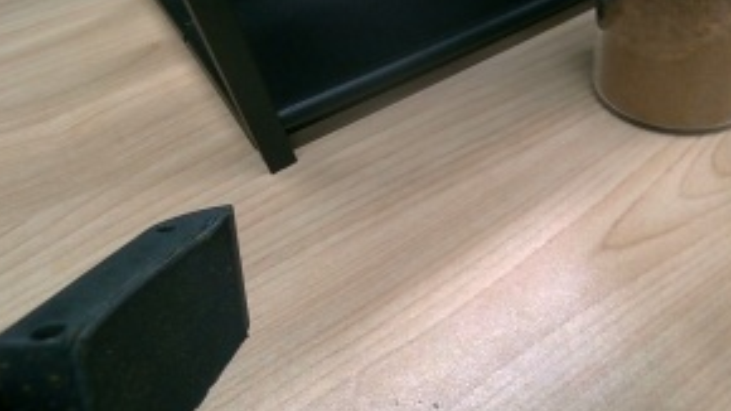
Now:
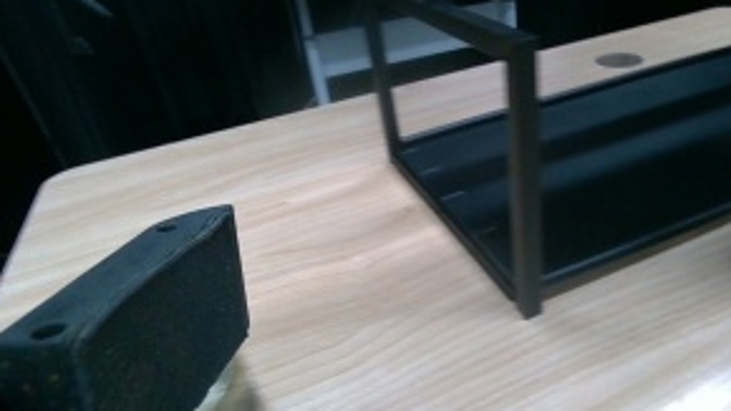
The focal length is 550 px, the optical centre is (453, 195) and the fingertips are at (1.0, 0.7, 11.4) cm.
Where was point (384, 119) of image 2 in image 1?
out of view
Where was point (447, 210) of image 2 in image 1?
[195, 42]
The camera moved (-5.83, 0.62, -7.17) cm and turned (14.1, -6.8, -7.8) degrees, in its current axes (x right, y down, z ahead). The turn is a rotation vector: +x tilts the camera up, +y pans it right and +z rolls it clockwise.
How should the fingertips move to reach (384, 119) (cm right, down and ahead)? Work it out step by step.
Match in image 1: out of view, so can't triangulate
Estimated depth ≈ 32.4 cm
Right of the camera = (x - centre x) × depth / focal length = (384 - 453) × 32.4 / 550 = -4.1 cm
Down from the camera = (y - centre y) × depth / focal length = (119 - 195) × 32.4 / 550 = -4.5 cm
From the fingertips = (right, down, depth) - fingertips = (-4.1, -4.5, 32.4) - (1.0, 0.7, 11.4) = (-5.1, -5.2, 21.0) cm
If I closed now, would that point be between the fingertips? no
